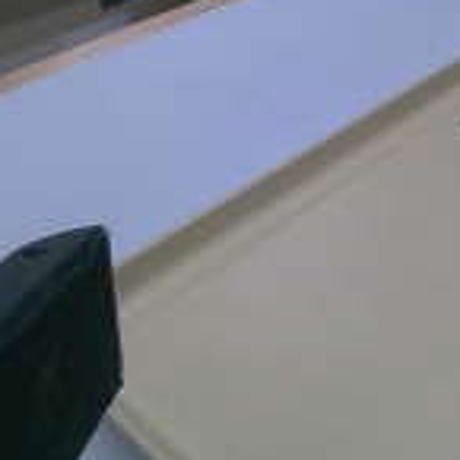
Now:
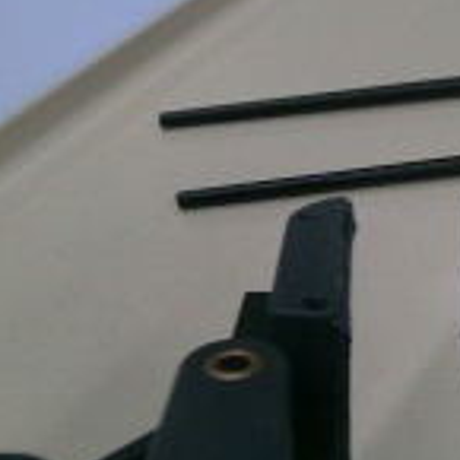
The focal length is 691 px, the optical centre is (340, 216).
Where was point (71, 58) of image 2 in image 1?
[374, 102]
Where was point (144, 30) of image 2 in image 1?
[433, 77]
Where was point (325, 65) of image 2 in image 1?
out of view
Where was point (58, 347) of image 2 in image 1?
[424, 236]
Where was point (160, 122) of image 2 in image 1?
out of view
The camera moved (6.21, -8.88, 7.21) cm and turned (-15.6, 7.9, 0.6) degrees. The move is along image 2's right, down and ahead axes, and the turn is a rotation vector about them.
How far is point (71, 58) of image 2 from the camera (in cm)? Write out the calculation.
In image 1: (374, 102)
Lens distortion: small
With the camera's turn undone = (374, 102) rotated by (15.6, -7.9, -0.6) degrees = (274, -107)
Parallax in x = 274 − 71 = 203 px
Pixels from centre = 274 − 340 = -66 px
Depth = (focal length × move right − pixels from centre × move ahead) ÷ parallax = (691 × 6.21 − (-66) × 7.21) ÷ 203 = (4291.11 − (-475.86)) ÷ 203 = 4766.97 ÷ 203 = 23.5 cm
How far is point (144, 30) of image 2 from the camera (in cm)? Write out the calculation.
In image 1: (433, 77)
Lens distortion: small
With the camera's turn undone = (433, 77) rotated by (15.6, -7.9, -0.6) degrees = (338, -134)
Parallax in x = 338 − 144 = 194 px
Pixels from centre = 338 − 340 = -2 px
Depth = (focal length × move right − pixels from centre × move ahead) ÷ parallax = (691 × 6.21 − (-2) × 7.21) ÷ 194 = (4291.11 − (-14.42)) ÷ 194 = 4305.53 ÷ 194 = 22.2 cm
